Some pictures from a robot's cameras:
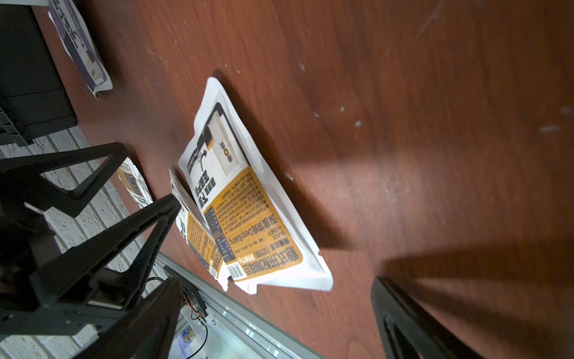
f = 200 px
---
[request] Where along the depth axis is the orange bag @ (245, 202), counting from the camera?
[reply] 127 millimetres.
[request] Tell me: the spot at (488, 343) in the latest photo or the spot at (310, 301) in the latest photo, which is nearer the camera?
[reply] The spot at (488, 343) in the latest photo.
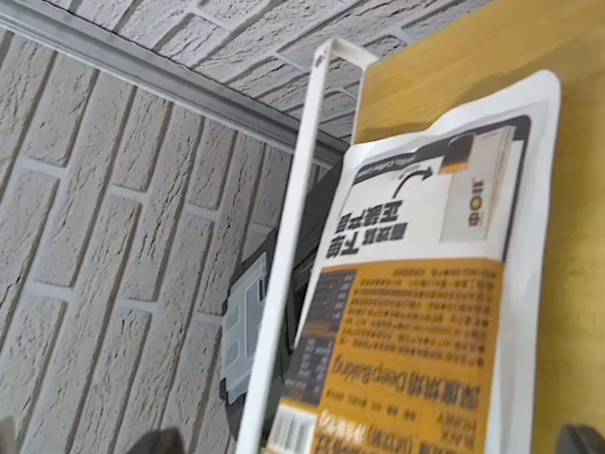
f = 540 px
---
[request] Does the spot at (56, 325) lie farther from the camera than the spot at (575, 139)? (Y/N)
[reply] Y.
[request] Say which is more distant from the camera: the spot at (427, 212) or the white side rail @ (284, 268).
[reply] The white side rail @ (284, 268).
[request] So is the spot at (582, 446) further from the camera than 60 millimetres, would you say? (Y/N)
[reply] Y.
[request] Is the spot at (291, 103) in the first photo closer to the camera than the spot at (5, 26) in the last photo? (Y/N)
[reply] Y.
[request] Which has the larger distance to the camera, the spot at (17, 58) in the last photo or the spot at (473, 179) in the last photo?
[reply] The spot at (17, 58) in the last photo.
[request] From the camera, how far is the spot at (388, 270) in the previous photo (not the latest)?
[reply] 93 millimetres.
